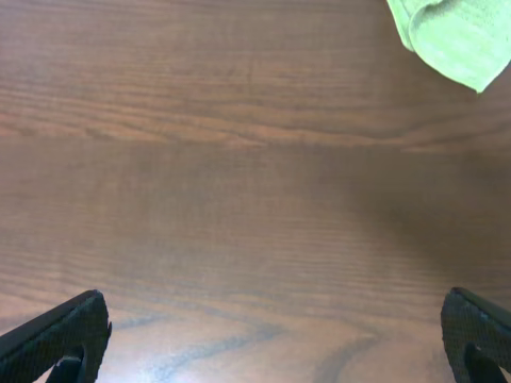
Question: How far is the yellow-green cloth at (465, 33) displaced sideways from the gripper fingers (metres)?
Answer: Looks like 0.202 m right.

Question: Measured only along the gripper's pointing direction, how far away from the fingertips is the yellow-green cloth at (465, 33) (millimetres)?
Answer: Still 321 mm.

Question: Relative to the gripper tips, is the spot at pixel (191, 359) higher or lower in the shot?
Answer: The spot at pixel (191, 359) is lower in the shot.

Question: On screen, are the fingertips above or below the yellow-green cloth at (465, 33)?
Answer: The fingertips appear below the yellow-green cloth at (465, 33) in the photo.

